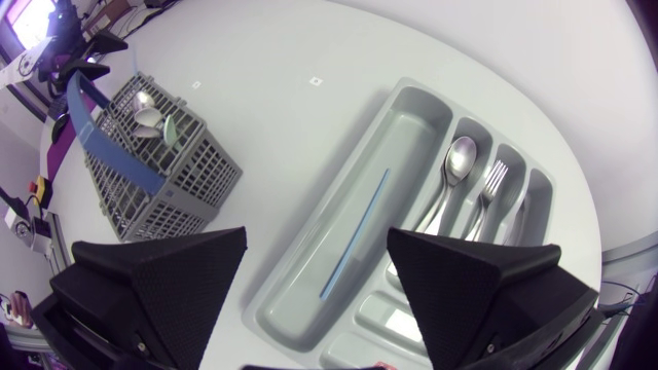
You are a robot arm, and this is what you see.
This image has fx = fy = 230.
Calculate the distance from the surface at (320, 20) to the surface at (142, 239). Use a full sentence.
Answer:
Measured point to point, the surface at (320, 20) and the surface at (142, 239) are 50.9 cm apart.
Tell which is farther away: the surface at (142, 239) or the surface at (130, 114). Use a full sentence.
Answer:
Between the surface at (142, 239) and the surface at (130, 114), the greater distance from the camera belongs to the surface at (130, 114).
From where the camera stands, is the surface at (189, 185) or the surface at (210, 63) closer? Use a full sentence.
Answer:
Of the surface at (189, 185) and the surface at (210, 63), the camera is closer to the surface at (189, 185).
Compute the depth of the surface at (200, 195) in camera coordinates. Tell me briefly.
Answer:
The depth of the surface at (200, 195) is 23.8 cm.
